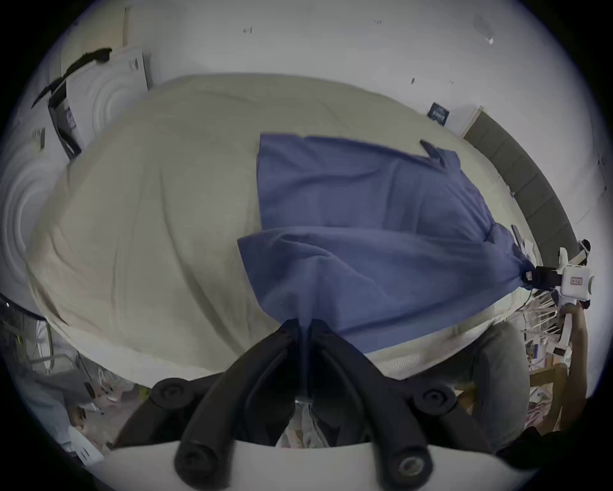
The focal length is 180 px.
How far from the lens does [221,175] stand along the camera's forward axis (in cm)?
21.7

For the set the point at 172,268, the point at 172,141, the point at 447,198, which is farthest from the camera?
the point at 447,198

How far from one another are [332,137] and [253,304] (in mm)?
304

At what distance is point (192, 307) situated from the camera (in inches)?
5.70

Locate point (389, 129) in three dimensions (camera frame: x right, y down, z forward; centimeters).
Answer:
(23.5, -33.4, 41.4)

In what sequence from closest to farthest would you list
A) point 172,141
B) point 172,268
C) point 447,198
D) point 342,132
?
point 172,268, point 172,141, point 447,198, point 342,132

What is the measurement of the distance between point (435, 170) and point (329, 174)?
28.4 cm

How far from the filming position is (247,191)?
21.2 centimetres

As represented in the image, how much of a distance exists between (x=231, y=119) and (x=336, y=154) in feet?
0.76

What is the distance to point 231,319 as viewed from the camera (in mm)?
149

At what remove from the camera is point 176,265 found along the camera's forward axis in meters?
0.16

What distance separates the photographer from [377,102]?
591mm

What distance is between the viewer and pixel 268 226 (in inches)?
7.69

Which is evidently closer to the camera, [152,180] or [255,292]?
[255,292]

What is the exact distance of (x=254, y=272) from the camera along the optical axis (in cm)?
16.6

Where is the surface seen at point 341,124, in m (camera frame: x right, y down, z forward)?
(0.079, -0.279, 0.351)

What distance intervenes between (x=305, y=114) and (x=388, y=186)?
26.4cm

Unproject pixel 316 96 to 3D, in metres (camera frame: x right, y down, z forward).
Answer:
(0.030, -0.476, 0.446)

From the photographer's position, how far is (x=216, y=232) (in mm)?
181

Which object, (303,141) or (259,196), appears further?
(303,141)

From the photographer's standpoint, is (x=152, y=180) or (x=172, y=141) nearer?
(x=152, y=180)

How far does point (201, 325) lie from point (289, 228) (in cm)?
13.4

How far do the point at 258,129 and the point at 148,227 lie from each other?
0.25 metres
